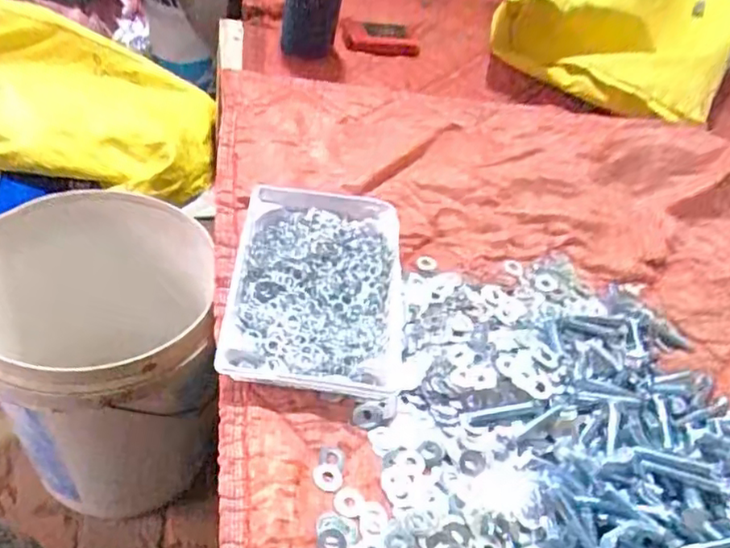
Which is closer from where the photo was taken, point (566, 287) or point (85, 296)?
point (566, 287)

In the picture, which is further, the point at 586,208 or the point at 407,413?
the point at 586,208

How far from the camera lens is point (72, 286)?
1.00m

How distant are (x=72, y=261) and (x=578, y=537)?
84.4 centimetres

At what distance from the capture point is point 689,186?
75.4cm

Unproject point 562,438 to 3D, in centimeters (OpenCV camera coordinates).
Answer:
(15.4, 13.1, 50.6)

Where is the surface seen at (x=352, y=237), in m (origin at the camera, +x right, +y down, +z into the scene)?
(-0.014, -0.034, 0.631)

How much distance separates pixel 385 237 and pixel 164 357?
256mm

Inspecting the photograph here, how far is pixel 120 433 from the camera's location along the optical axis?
2.249 feet

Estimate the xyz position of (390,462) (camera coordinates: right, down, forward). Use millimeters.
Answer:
(19, 148, 486)

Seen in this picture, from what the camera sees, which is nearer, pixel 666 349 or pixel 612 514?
pixel 612 514

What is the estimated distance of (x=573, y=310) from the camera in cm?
61.4

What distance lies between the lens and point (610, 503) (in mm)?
450

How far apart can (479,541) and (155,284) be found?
69.6 centimetres

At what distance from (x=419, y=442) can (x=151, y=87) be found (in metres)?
0.69

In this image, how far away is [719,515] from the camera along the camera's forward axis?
45.3cm

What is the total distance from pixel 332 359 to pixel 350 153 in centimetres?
30.3

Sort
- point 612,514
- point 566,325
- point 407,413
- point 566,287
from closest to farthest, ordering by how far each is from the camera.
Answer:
point 612,514
point 407,413
point 566,325
point 566,287

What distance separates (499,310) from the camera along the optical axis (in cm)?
60.6

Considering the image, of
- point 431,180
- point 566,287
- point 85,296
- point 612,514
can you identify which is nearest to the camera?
point 612,514

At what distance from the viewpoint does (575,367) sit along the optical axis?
543 millimetres

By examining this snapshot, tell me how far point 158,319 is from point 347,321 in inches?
21.55

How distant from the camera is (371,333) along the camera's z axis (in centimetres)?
55.9
